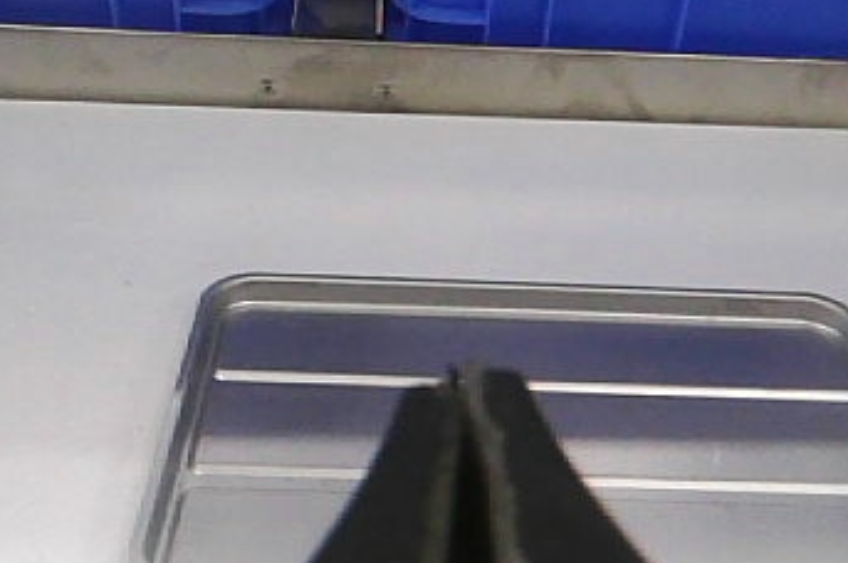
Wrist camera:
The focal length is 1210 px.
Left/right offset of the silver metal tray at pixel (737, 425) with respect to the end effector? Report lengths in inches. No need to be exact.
4 inches right.
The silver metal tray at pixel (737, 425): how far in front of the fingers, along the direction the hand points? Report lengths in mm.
242 millimeters.
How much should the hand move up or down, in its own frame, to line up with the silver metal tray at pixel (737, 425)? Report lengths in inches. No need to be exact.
6 inches down.
